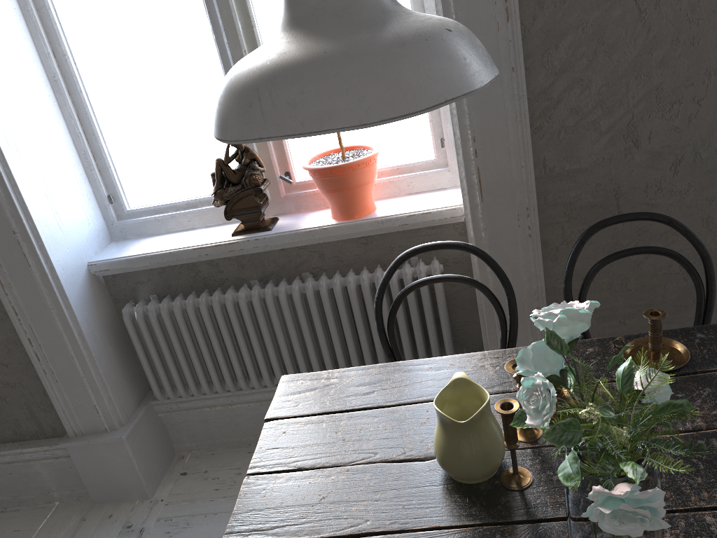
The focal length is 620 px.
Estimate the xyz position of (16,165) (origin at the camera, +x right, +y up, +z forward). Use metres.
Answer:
(-1.15, 0.32, 1.93)

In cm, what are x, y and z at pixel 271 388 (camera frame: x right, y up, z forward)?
(-43, -45, 234)

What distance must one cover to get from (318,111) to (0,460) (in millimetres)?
2381

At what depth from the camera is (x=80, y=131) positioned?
2225 millimetres

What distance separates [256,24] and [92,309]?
1.15 metres

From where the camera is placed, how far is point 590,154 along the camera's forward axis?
5.76ft

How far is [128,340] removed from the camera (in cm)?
240

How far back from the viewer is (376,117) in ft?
2.13

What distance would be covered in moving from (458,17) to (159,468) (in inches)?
78.6

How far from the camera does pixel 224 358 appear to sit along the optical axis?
2.29 meters

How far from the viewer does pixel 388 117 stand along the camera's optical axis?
65 cm

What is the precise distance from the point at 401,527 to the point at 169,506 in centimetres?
154

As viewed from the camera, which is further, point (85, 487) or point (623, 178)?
point (85, 487)

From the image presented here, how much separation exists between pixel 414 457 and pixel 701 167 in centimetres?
118

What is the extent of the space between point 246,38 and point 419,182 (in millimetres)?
759

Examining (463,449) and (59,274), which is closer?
(463,449)

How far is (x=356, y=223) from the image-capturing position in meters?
2.07

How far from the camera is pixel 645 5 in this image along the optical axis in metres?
1.59

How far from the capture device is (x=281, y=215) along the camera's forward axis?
228 centimetres

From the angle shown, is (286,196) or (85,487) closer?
(286,196)

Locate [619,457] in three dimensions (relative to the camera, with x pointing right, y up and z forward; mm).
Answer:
(324, -260, 858)

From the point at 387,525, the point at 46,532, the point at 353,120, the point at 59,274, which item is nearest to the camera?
the point at 353,120

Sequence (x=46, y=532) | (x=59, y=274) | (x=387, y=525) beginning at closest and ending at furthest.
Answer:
1. (x=387, y=525)
2. (x=59, y=274)
3. (x=46, y=532)
